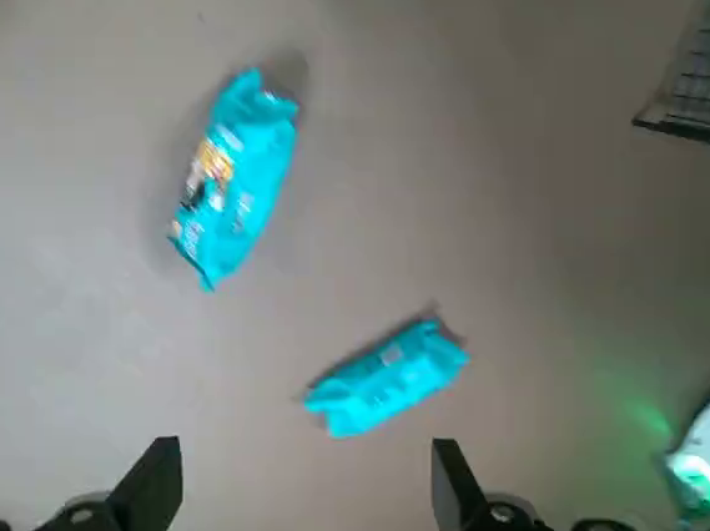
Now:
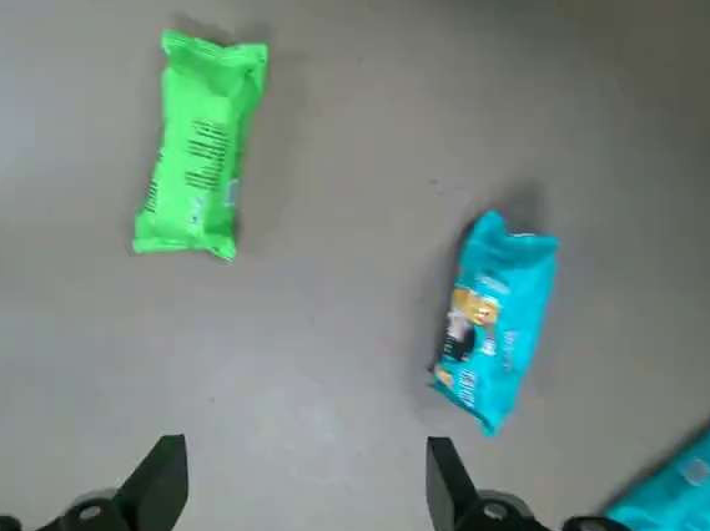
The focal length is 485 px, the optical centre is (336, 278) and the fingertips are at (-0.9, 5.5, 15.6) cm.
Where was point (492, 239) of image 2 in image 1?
[246, 97]
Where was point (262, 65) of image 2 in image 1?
out of view
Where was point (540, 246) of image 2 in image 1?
[282, 110]
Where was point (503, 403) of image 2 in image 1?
[225, 261]
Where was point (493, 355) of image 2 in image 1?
[221, 211]
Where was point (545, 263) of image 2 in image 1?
[282, 127]
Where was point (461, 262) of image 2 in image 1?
[211, 113]
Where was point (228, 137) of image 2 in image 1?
out of view
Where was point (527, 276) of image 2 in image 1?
[261, 135]
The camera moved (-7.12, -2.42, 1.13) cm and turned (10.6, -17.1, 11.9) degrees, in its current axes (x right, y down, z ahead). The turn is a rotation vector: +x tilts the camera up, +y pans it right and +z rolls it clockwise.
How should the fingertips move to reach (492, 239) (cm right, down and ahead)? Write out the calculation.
In image 1: (246, 97)
Lens distortion: small
Corrected for the turn = (246, 97) rotated by (-10.6, 17.1, -11.9) degrees = (368, 202)
Shift in x = 368 − 492 = -124 px
Pixels from centre = 368 − 336 = 32 px
Depth = (focal length × move right − pixels from centre × move ahead) ÷ shift = (485 × (-7.12) − 32 × 1.13) ÷ (-124) = (-3453.2 − 36.16) ÷ (-124) = -3489.36 ÷ (-124) = 28.1 cm
Right of the camera = (x − centre x) × depth ÷ focal length = (492 − 336) × 28.1 ÷ 485 = 9.0 cm
Down from the camera = (y − centre y) × depth ÷ focal length = (239 − 278) × 28.1 ÷ 485 = -2.3 cm
Offset = (right, down, depth) − fingertips = (9.0, -2.3, 28.1) − (-0.9, 5.5, 15.6) = (9.9, -7.8, 12.5) cm
If I closed now, would that point be between the fingertips? no
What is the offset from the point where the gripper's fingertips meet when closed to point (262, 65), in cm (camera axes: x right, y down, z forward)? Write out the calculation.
In image 1: out of view, so can't triangulate
Estimated depth ≈ 25.9 cm
Right of the camera = (x − centre x) × depth ÷ focal length = (262 − 336) × 25.9 ÷ 485 = -4.0 cm
Down from the camera = (y − centre y) × depth ÷ focal length = (65 − 278) × 25.9 ÷ 485 = -11.4 cm
Offset = (right, down, depth) − fingertips = (-4.0, -11.4, 25.9) − (-0.9, 5.5, 15.6) = (-3.1, -16.9, 10.3) cm
If I closed now, would that point be between the fingertips? no
